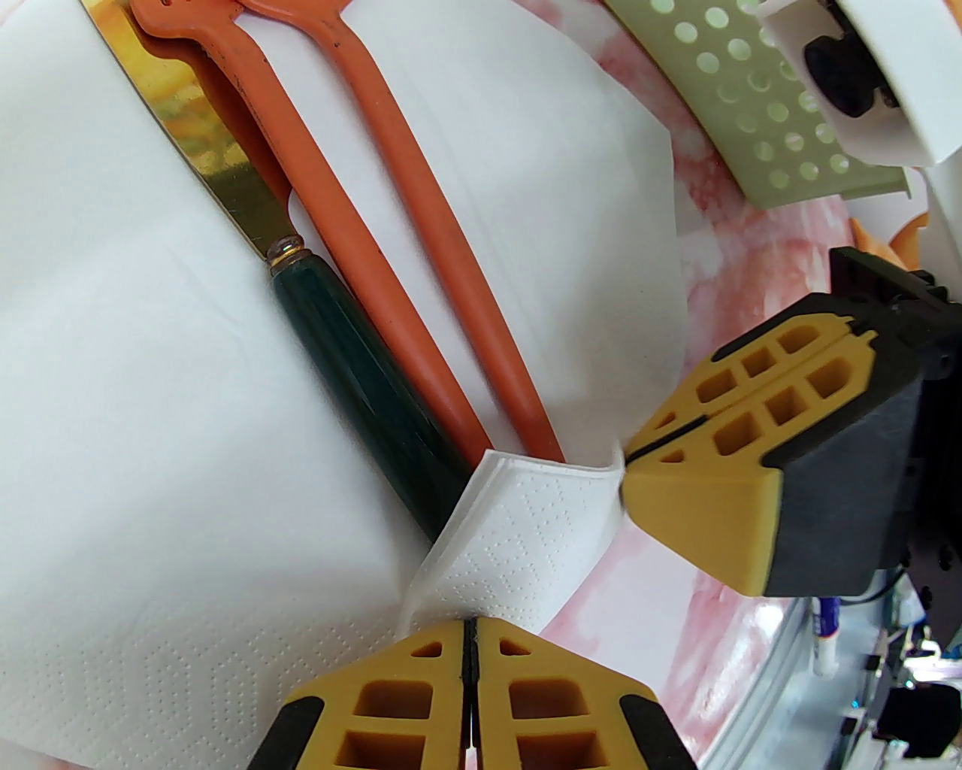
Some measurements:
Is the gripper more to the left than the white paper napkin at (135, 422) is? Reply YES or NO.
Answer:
NO
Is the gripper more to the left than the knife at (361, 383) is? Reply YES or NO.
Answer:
NO
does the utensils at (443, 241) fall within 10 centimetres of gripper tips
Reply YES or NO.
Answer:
YES
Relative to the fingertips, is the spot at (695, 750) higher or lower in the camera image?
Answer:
In the camera image, the spot at (695, 750) appears lower than the fingertips.
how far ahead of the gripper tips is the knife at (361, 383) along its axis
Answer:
About 0.011 metres along the axis.
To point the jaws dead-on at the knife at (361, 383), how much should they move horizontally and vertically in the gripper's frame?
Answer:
Go 0.011 metres to the left and 0.047 metres up.
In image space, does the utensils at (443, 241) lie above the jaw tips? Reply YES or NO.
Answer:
YES.
